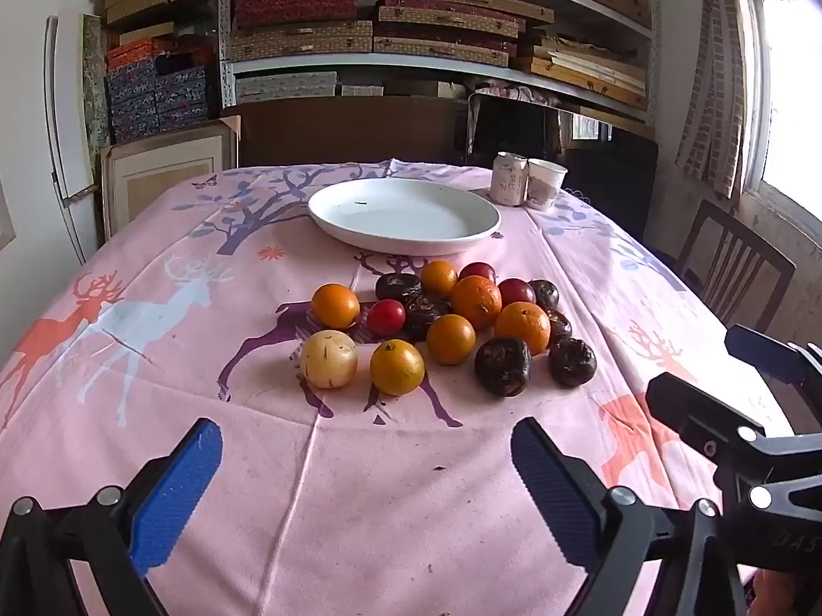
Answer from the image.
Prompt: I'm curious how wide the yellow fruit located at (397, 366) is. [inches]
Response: Approx. 1.4 in

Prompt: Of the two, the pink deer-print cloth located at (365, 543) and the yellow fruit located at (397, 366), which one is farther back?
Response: The yellow fruit

